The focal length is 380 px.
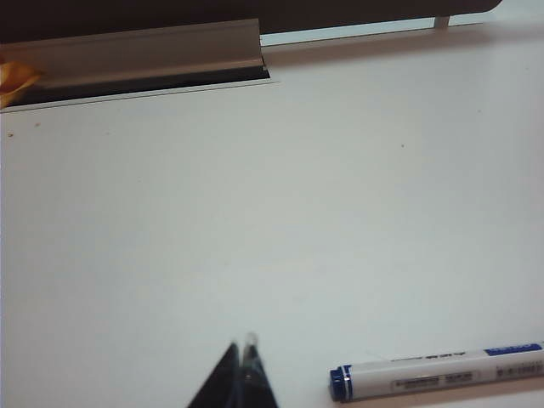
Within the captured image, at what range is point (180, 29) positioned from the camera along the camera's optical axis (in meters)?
0.564

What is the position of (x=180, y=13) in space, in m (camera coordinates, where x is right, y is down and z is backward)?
(-0.147, -0.285, -0.576)

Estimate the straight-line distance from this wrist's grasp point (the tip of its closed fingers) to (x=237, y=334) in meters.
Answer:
0.141

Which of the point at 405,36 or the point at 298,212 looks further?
the point at 405,36

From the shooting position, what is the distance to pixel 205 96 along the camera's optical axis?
0.508 m

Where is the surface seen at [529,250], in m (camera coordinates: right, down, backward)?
(0.172, 0.031, -0.267)

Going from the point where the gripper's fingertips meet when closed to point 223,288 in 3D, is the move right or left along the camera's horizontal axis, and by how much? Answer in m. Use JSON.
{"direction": "left", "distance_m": 0.028}

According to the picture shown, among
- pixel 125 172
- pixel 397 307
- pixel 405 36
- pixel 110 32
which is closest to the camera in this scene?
pixel 397 307

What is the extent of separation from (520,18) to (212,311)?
0.767m

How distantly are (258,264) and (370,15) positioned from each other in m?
0.525

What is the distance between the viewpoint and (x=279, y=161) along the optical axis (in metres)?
0.375

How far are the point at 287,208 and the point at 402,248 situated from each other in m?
0.096

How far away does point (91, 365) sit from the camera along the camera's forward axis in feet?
0.723

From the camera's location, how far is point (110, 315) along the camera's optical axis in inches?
9.70

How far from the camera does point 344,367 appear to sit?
19.5 cm

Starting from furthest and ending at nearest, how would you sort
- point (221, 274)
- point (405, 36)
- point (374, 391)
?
point (405, 36) → point (221, 274) → point (374, 391)

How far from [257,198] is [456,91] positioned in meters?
0.305

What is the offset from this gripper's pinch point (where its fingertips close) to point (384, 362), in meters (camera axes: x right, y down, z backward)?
(0.064, 0.043, -0.105)

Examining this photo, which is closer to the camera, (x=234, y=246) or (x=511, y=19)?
(x=234, y=246)

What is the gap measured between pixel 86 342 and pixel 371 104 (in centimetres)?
37.6

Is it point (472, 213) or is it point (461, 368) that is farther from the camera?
point (472, 213)

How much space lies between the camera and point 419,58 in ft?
1.859

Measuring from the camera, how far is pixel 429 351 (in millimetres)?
214

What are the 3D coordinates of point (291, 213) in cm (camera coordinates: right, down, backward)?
(1.0, 0.7, -31.3)

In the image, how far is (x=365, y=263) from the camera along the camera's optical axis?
26.7 cm

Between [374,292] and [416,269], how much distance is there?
0.036m

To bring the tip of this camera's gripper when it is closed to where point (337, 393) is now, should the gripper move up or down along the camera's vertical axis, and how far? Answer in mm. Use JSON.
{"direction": "down", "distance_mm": 55}
